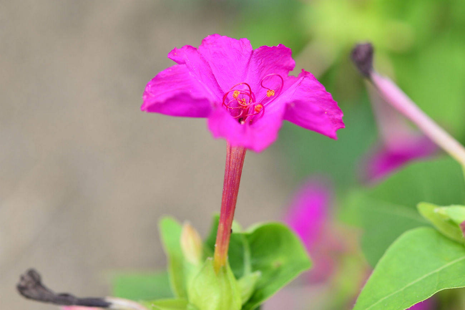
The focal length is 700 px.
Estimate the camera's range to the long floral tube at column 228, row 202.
11.4 cm
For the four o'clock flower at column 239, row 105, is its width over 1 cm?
yes
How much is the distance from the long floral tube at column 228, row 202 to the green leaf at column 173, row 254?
3.0 cm
